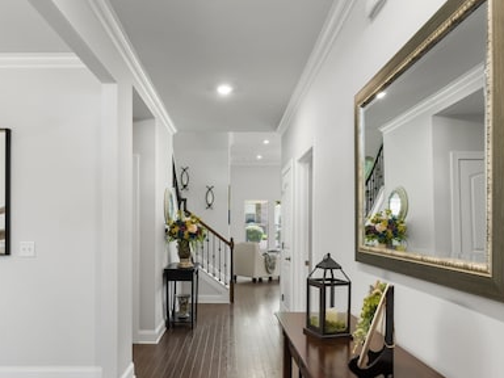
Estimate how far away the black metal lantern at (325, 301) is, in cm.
187.3
